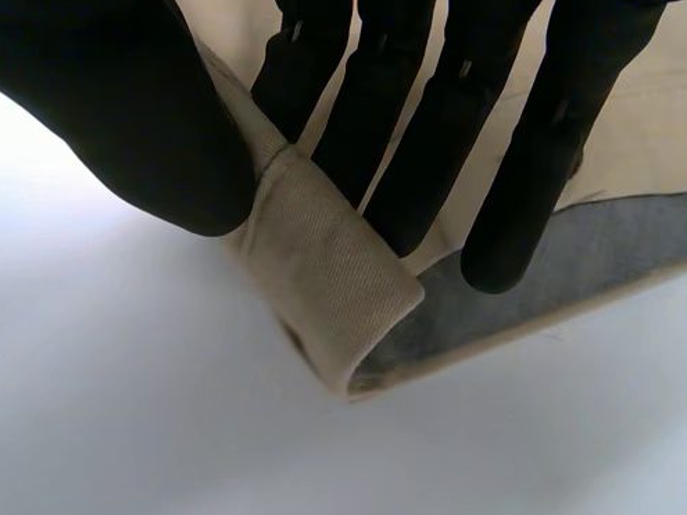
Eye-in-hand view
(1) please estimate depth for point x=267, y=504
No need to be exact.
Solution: 202 mm.
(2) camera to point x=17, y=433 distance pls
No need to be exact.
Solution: 189 mm.
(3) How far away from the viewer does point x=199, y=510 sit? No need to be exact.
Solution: 197 mm.
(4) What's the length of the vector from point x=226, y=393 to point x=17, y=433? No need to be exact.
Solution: 76 mm.
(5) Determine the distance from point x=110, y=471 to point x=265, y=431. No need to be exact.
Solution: 58 mm.
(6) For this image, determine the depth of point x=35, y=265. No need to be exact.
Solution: 194 mm.
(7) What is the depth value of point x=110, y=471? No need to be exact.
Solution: 193 mm.
